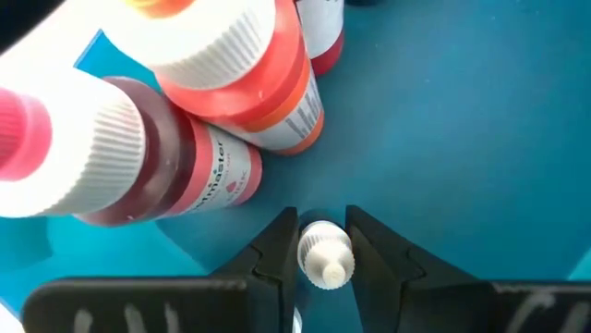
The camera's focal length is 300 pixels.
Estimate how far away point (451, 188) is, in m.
0.128
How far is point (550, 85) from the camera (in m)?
0.125
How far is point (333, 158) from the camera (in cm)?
13.5
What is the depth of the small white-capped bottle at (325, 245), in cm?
9.1
